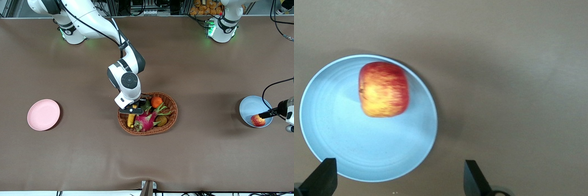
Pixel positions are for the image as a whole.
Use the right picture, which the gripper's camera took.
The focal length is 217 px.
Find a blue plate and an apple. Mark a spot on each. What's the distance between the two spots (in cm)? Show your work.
Blue plate: pixel (340, 138), depth ≈ 34.2 cm
Apple: pixel (382, 89), depth ≈ 25.6 cm
Gap across the image ≈ 11.1 cm
Depth gap = 34.2 - 25.6 = 8.6 cm
Distance = √(gap across the image² + depth gap²) = √(11.1² + 8.6²) = 14.0 cm
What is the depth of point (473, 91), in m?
0.326
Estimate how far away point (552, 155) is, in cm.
35.2
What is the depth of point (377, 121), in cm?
33.5
